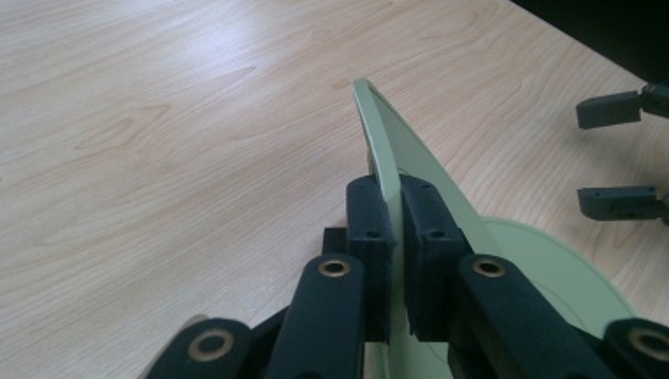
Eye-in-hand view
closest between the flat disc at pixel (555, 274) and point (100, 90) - the flat disc at pixel (555, 274)
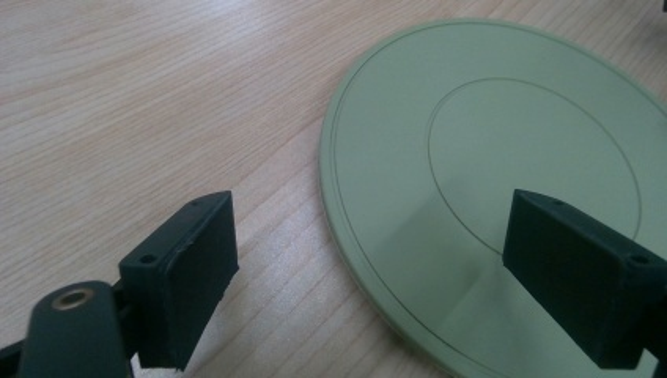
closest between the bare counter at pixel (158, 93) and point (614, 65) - the bare counter at pixel (158, 93)
